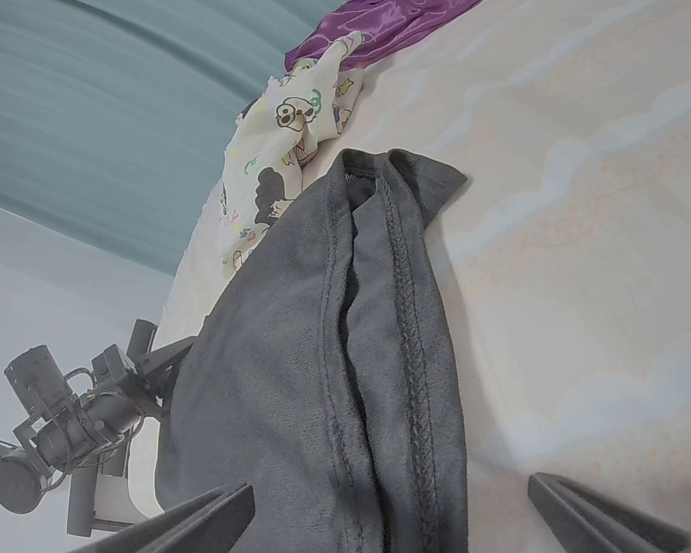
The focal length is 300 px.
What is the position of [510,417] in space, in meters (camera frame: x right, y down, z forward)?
(0.046, 0.038, 0.070)

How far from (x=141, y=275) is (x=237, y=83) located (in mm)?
1739

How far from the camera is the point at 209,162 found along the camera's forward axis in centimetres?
175.5

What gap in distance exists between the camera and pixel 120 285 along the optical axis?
87.01 inches

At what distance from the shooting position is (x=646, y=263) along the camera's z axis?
0.058m

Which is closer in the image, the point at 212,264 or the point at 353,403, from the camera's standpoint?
the point at 353,403

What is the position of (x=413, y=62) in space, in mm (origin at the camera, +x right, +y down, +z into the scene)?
(53, -191, 242)

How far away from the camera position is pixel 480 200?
11.7 centimetres

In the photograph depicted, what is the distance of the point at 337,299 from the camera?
0.128m

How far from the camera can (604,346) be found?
5.9 centimetres

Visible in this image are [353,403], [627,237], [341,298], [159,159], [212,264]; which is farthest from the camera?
[159,159]

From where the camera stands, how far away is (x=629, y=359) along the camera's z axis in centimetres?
5.3

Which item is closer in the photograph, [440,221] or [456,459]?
[456,459]

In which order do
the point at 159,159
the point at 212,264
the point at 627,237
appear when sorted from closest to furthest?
the point at 627,237 < the point at 212,264 < the point at 159,159

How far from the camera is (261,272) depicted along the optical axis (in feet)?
0.637

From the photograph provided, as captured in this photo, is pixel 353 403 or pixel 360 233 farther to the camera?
pixel 360 233

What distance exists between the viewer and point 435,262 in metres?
0.122

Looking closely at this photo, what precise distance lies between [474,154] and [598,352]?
0.342 feet

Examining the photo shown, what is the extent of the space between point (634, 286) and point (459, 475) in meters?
0.072

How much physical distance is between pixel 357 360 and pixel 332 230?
7.0cm

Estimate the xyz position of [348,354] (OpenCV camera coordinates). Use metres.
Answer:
(0.001, 0.029, 0.112)

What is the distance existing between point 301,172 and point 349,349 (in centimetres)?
24.3

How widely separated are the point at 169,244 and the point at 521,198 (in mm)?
2598
